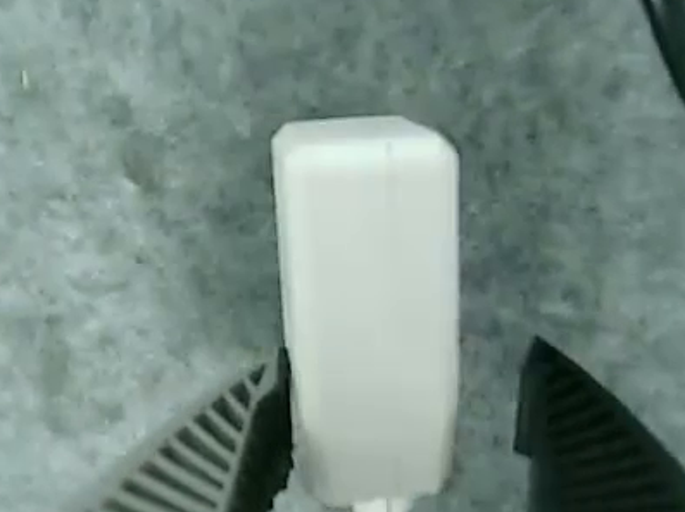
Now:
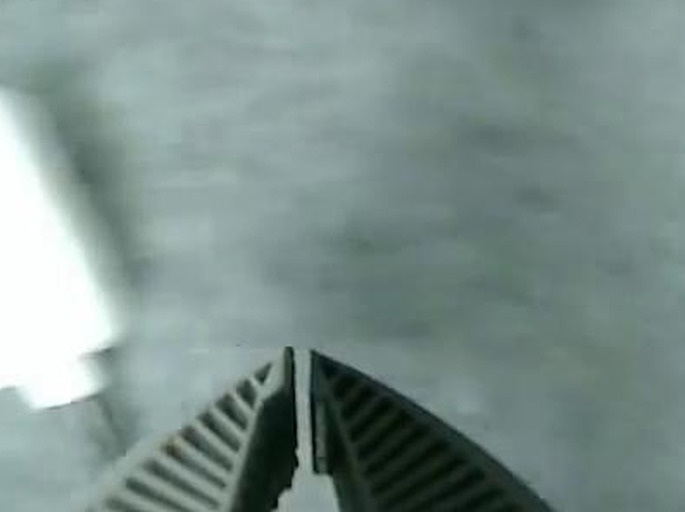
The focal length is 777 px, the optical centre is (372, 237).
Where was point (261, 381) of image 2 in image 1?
on the gripper
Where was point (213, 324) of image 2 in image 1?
out of view
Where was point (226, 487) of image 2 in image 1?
on the gripper
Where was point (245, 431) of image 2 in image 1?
on the gripper
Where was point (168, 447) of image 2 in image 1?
on the gripper
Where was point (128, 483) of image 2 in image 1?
on the gripper
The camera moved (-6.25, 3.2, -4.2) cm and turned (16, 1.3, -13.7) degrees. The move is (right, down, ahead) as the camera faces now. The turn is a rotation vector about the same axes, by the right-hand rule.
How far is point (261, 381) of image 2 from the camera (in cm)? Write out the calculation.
In image 1: it moves with the camera, so can't triangulate
Estimated depth ≈ 11.3 cm
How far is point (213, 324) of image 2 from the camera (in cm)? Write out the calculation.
In image 1: out of view, so can't triangulate
Estimated depth ≈ 15.7 cm
